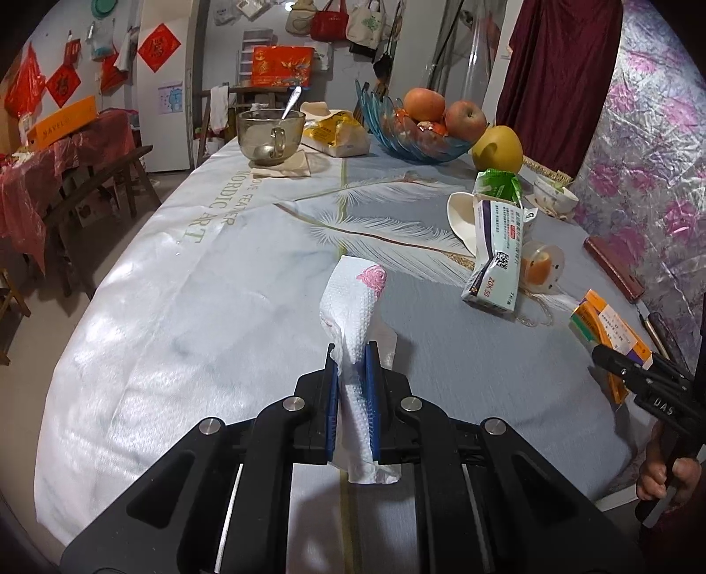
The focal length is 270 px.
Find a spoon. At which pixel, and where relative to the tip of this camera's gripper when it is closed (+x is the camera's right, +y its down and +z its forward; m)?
(292, 101), offset (-0.100, -0.330, 0.233)

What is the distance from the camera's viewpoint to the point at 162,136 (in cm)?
162.9

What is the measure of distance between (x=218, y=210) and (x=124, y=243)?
1.55m

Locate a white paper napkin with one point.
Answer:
(353, 300)

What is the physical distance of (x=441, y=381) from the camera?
0.16 meters

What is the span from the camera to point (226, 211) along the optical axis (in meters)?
0.26

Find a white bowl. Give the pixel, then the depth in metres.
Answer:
(556, 196), 0.419 metres

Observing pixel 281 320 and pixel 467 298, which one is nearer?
pixel 281 320

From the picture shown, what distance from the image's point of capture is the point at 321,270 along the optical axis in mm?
212

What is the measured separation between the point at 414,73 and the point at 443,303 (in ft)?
7.41

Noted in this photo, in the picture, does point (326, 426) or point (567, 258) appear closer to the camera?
point (326, 426)

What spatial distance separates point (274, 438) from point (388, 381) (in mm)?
44

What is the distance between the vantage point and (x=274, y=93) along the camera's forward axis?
5.014 ft

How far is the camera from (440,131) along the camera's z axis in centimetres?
42.5

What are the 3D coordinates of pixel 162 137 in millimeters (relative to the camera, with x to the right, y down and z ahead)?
(-1630, -1240, 1642)

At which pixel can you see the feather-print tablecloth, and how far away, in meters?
(198,287), 0.177 meters

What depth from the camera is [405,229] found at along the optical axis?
0.28 m

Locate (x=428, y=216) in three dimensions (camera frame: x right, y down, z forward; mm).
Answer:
(89, -81, 311)

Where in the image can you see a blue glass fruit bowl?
[410,146]

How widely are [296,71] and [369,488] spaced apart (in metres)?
2.12

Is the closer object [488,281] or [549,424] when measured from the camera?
[549,424]

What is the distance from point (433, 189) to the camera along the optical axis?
38.3 cm

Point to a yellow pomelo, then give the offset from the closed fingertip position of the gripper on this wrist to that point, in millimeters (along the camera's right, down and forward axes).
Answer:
(496,147), offset (308, -328, 346)
